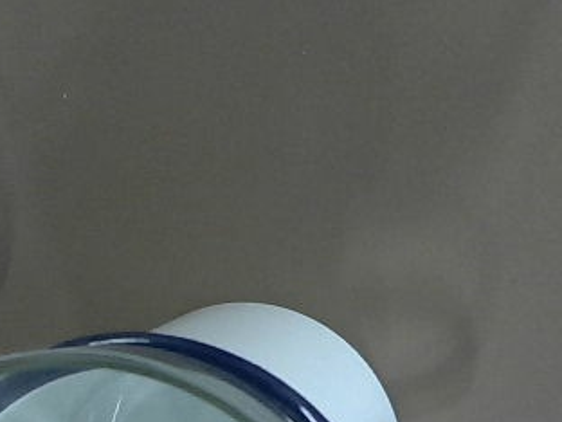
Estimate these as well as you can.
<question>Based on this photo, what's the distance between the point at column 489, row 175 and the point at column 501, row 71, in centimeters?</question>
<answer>3.2 centimeters</answer>
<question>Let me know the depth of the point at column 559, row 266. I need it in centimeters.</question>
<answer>24.9 centimeters</answer>
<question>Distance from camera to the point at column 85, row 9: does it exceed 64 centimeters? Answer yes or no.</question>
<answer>no</answer>
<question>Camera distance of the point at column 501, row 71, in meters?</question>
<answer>0.250 meters</answer>
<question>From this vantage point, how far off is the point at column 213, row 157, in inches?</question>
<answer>10.6 inches</answer>
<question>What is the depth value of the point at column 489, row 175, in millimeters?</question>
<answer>252 millimeters</answer>
